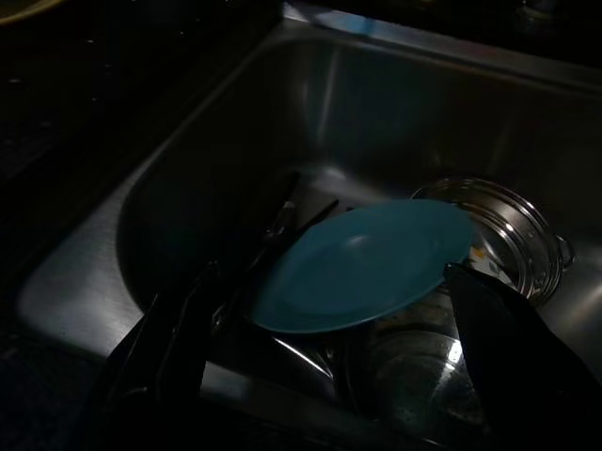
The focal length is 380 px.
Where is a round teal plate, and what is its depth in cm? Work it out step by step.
Pixel: (371, 260)
Endpoints: (257, 300), (471, 228)
Span in the image = sqrt((471 - 257)^2 + (300 - 228)^2) = 226 px
Physical span ≈ 20.5 cm
Distance = focal length * physical span / span in the image = 380 * 20.5 / 226 = 34.5 cm
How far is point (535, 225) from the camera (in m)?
0.428
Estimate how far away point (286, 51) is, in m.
0.372
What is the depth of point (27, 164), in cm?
16.0
